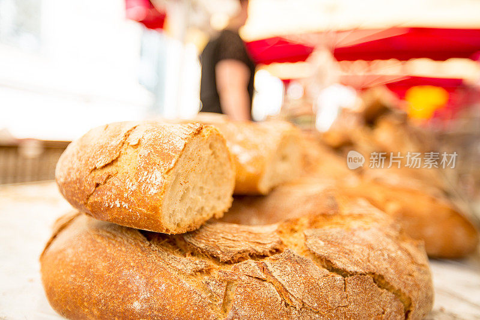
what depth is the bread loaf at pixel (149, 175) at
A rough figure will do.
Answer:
12 in
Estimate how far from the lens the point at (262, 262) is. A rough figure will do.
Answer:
12 in
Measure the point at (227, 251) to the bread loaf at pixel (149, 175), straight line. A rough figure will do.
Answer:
4 in
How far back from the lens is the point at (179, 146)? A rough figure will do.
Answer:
12 in
